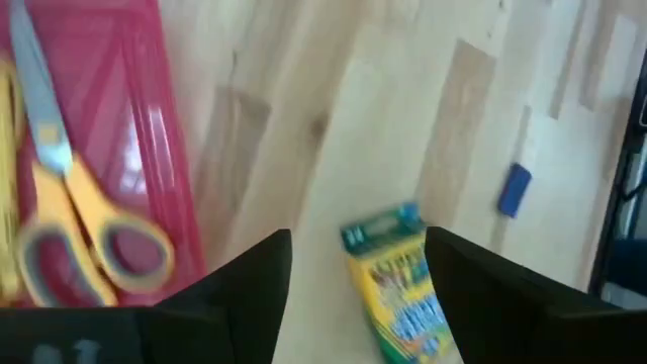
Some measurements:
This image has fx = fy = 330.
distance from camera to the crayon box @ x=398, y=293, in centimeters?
Approximately 23.7 cm.

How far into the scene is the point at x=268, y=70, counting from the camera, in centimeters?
23.6 cm from the camera.

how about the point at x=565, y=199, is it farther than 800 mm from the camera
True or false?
false

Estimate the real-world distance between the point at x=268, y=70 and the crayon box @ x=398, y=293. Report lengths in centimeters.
The distance is about 18.7 cm.

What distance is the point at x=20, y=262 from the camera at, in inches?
I'd say 7.2 in.

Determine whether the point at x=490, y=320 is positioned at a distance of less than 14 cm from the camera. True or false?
true

